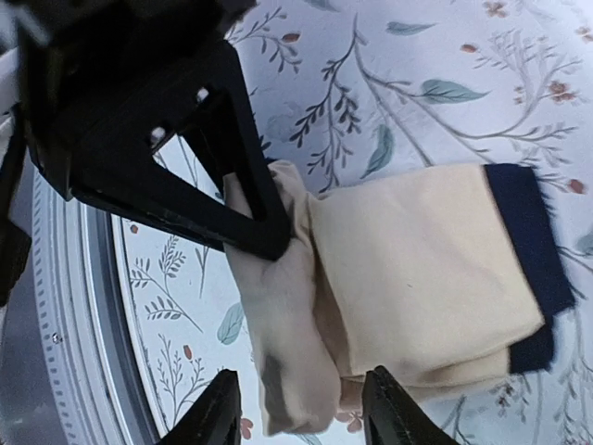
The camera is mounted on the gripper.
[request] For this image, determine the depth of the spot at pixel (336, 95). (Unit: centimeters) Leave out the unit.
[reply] 14.7
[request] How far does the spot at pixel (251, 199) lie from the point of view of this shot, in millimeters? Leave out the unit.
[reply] 115
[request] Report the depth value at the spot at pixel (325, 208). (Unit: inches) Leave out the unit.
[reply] 4.8
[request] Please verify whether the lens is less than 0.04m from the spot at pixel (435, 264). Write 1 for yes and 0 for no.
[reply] 0
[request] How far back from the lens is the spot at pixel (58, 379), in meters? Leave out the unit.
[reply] 0.210
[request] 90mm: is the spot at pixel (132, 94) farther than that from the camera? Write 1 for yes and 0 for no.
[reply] 0
